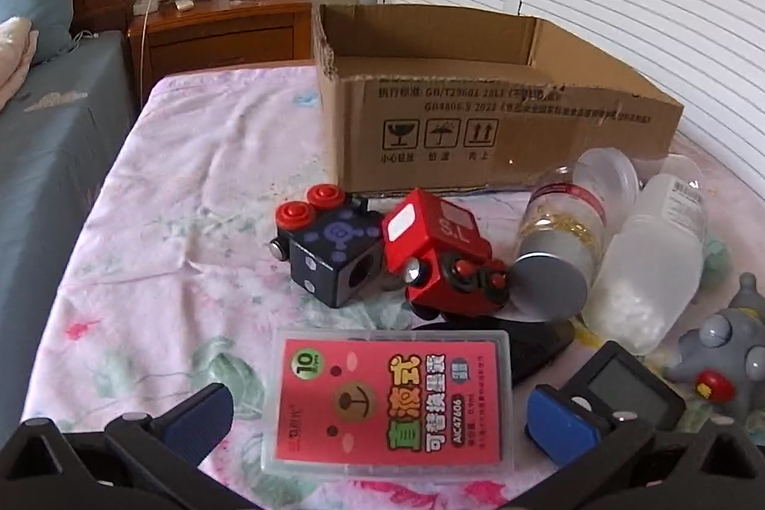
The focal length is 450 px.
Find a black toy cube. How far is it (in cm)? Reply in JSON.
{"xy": [333, 256], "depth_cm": 19.2}
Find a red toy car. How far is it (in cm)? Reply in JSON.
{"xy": [441, 253], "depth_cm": 18.0}
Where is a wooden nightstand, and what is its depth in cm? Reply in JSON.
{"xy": [223, 25], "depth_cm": 93.2}
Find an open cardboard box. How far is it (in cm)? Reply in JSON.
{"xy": [484, 116], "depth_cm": 24.0}
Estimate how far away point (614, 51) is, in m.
0.578
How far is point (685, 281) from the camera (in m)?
0.162
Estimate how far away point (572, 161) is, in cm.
27.2
